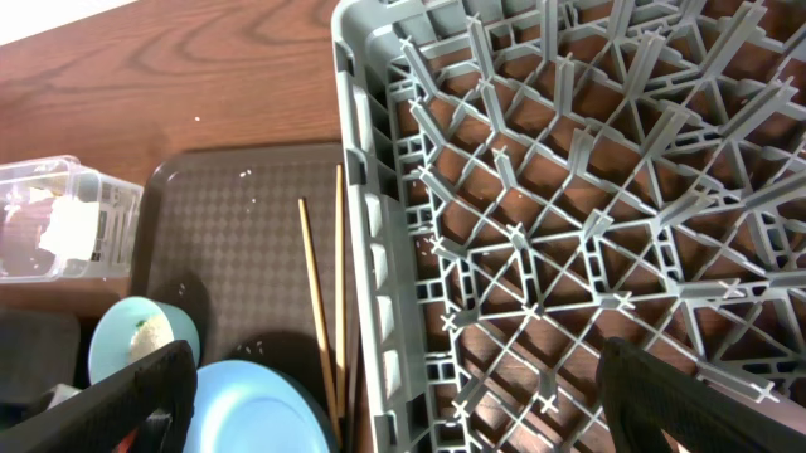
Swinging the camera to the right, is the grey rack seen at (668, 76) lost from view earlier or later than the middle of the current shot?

Later

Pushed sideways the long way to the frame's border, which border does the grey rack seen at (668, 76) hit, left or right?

Left

